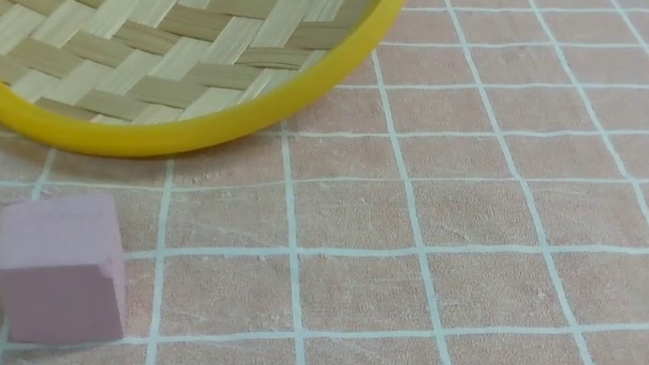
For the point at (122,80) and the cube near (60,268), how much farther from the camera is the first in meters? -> 0.134 metres
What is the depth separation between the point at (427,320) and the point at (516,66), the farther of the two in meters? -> 0.140 metres
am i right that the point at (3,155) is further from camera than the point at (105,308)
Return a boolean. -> true
